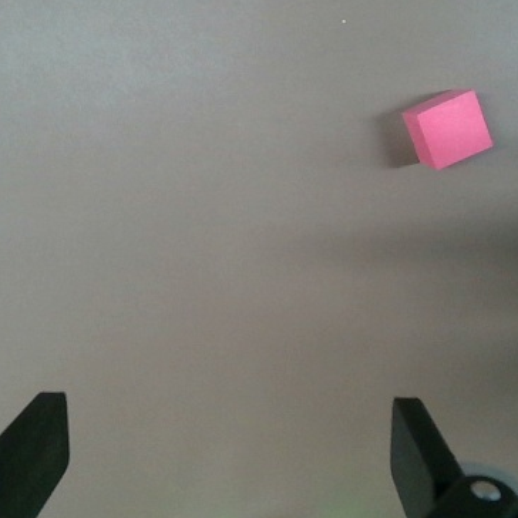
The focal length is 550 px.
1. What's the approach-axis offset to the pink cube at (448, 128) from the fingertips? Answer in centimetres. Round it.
38 cm
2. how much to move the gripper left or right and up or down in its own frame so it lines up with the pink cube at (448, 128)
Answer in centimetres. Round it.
19 cm to the right; 12 cm up
